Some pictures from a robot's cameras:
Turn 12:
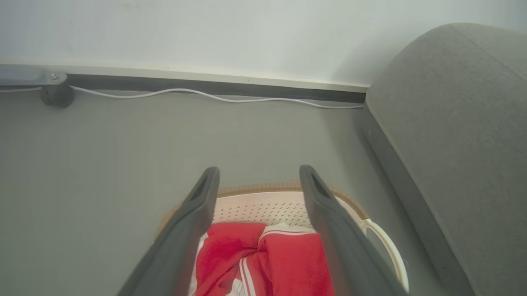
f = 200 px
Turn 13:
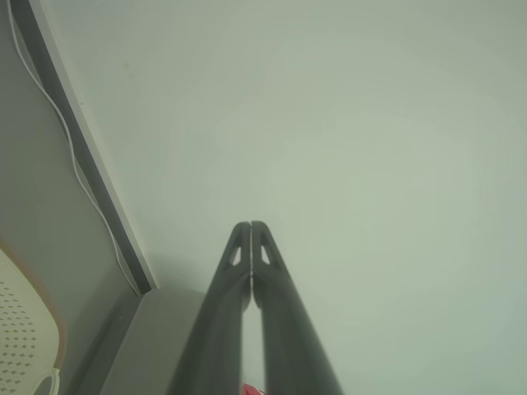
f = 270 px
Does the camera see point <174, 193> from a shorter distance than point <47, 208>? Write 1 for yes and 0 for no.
0
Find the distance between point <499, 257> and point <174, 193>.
951 millimetres
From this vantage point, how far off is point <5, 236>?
467 millimetres
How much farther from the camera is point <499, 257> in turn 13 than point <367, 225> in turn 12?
478 millimetres
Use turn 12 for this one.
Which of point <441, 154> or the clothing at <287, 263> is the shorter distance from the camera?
the clothing at <287, 263>
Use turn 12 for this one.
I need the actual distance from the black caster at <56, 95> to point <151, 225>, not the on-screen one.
396 millimetres
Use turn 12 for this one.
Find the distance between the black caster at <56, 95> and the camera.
444 millimetres
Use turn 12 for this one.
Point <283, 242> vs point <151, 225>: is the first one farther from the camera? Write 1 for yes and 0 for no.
0
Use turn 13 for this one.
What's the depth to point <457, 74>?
555 millimetres
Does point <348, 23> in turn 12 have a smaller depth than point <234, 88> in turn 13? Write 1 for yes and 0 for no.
1
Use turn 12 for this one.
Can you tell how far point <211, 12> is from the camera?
424 millimetres
